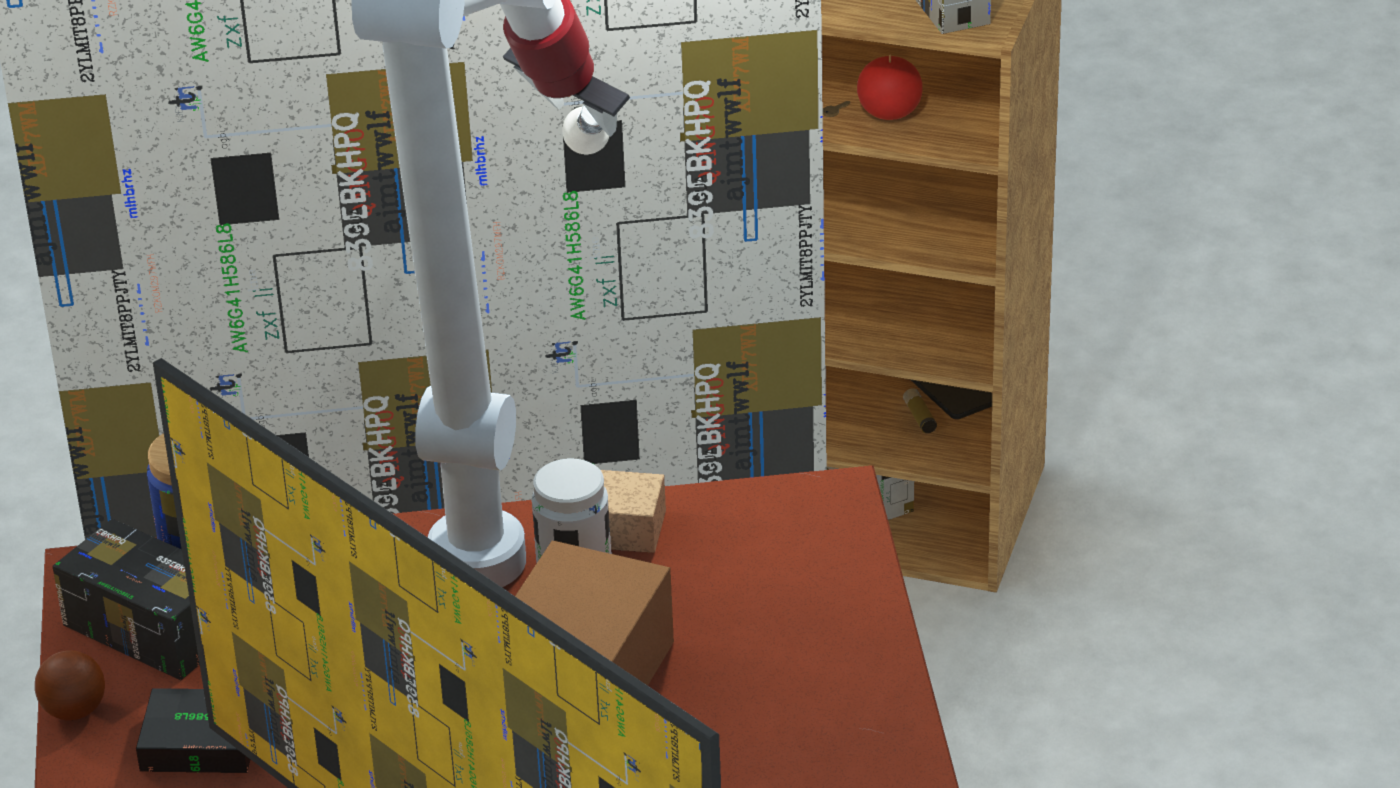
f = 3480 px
> Has the box located at (183,736) got more than 200 centimetres of space between it and the camera?
Yes
> I want to know how far the jar located at (570,506) is from the camera. Roughly is fine. Say it as you would aloud.
Two hundred eighty-nine centimetres
> Which object has the greater depth, the surface at (103,200) or the surface at (271,580)?
The surface at (103,200)
> I'd like the distance from the camera to the ball located at (69,685). Roughly is fine. Say it as you would aloud.
Two hundred eighty-one centimetres
